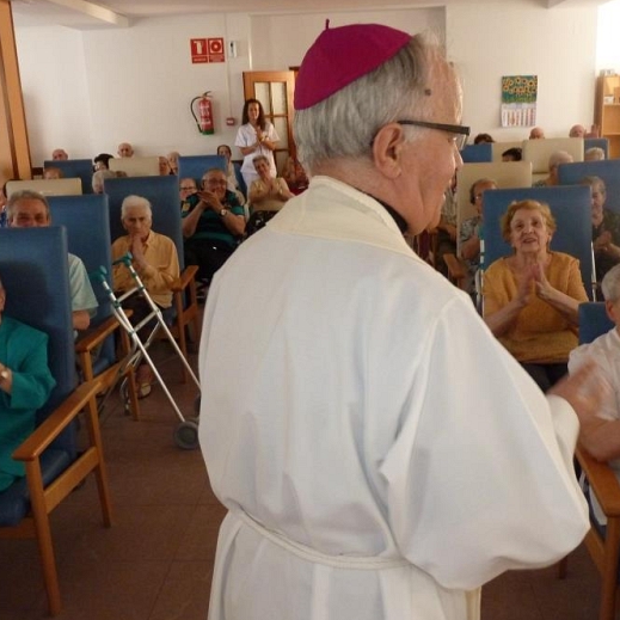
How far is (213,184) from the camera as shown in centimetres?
530

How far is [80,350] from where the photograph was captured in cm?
287

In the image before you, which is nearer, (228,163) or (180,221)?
(180,221)

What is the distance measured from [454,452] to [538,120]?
1002 cm

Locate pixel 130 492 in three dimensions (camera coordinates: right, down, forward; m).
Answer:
(-0.68, 0.70, 2.85)

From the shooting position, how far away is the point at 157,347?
15.3 ft

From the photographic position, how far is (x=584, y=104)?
9.89 meters

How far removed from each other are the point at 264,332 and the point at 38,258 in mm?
1802

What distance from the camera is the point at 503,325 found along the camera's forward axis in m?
2.59

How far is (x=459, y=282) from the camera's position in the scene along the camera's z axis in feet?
12.6

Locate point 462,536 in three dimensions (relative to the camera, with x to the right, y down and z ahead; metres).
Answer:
(0.17, 0.25, 0.83)

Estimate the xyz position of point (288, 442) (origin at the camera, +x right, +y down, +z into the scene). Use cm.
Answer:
(-2, 15, 84)

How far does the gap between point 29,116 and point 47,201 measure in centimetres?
771

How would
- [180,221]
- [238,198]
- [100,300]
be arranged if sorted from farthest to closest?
[238,198]
[180,221]
[100,300]

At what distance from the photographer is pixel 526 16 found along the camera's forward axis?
9.71 m

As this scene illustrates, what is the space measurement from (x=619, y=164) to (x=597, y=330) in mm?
1928

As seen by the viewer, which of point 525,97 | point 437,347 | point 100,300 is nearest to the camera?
point 437,347

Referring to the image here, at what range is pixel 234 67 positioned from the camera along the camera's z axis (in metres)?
9.86

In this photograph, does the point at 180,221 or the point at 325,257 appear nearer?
the point at 325,257

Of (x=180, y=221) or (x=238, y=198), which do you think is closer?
(x=180, y=221)

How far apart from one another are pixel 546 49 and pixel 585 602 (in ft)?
29.8

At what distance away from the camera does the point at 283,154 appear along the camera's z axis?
33.1ft

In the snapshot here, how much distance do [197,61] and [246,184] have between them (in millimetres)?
3289
